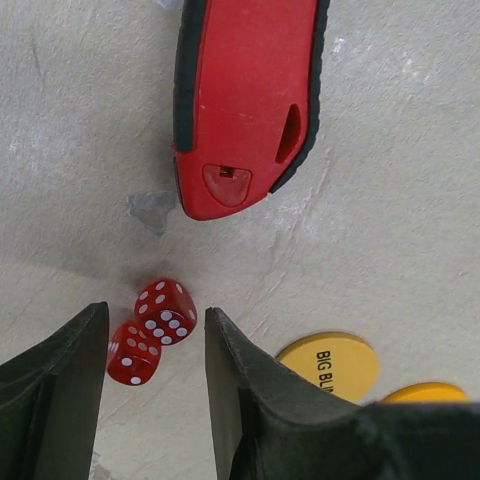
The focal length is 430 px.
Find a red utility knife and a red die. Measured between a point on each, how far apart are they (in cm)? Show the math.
Red utility knife: at (250, 40), depth ≈ 10.4 cm
Red die: at (164, 309), depth ≈ 15.6 cm
Offset across the image ≈ 7.6 cm
Depth offset = 15.6 - 10.4 = 5.2 cm
Total distance = √(offset across the image² + depth offset²) = √(7.6² + 5.2²) = 9.2 cm
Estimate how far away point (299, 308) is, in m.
0.17
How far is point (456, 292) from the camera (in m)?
0.17
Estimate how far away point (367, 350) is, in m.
0.18
